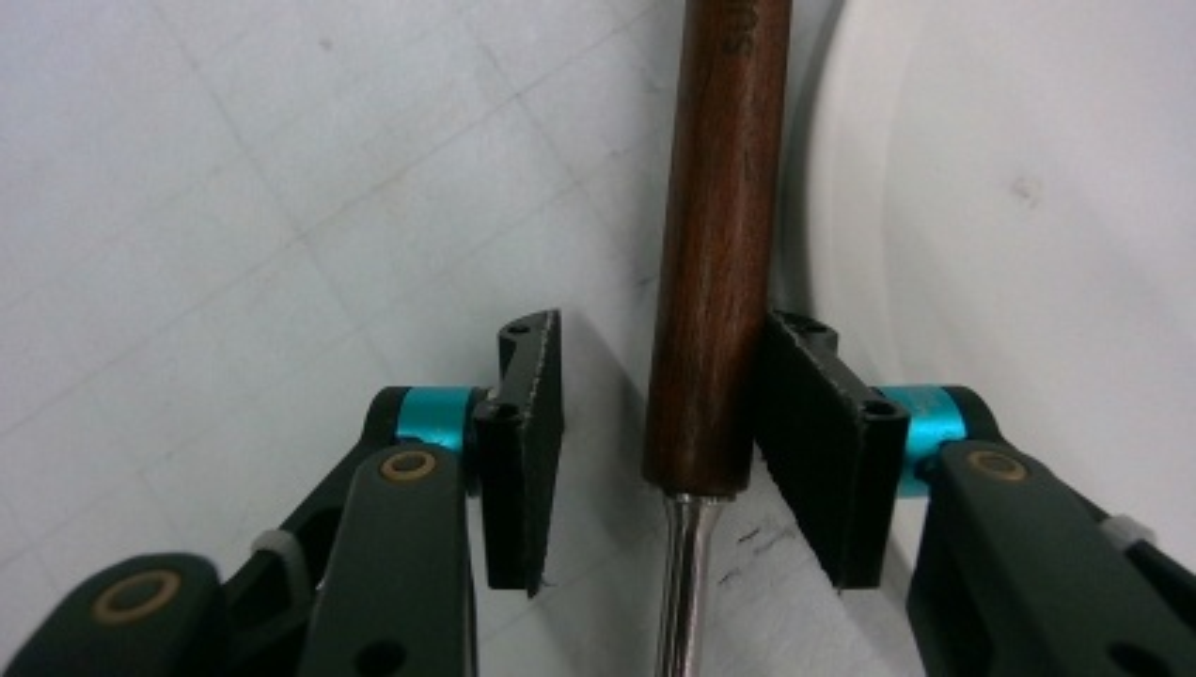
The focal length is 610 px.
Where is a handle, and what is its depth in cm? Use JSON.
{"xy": [746, 111], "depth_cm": 9.4}
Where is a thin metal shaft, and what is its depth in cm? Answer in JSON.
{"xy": [692, 511], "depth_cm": 8.4}
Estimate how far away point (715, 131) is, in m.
0.095
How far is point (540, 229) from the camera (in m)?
0.110
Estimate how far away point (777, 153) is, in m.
0.098
